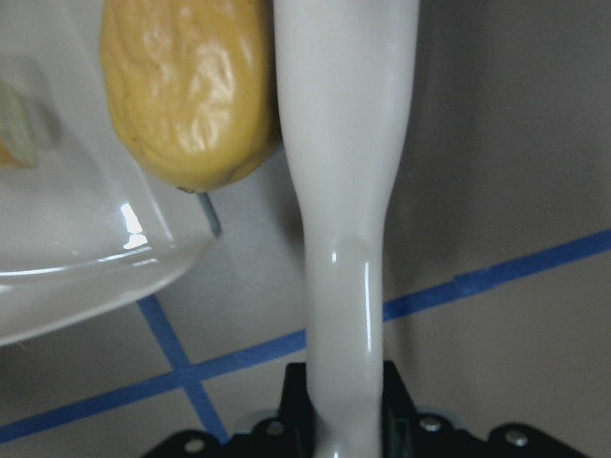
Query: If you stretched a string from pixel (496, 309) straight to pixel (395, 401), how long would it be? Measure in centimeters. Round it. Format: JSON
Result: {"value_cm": 10}
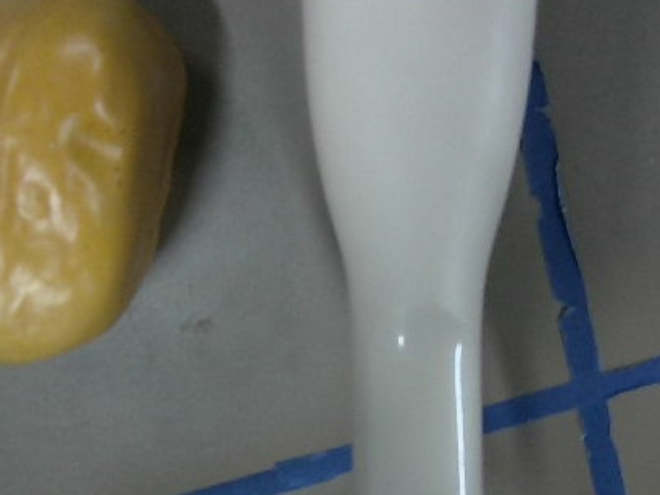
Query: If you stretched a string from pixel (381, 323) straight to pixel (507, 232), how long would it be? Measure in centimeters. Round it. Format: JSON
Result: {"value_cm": 10}
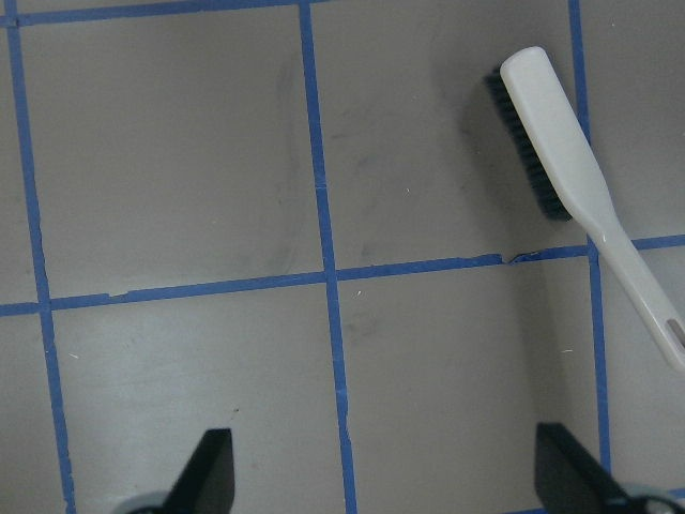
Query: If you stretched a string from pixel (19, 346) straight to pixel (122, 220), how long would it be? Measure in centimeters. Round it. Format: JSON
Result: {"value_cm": 14}
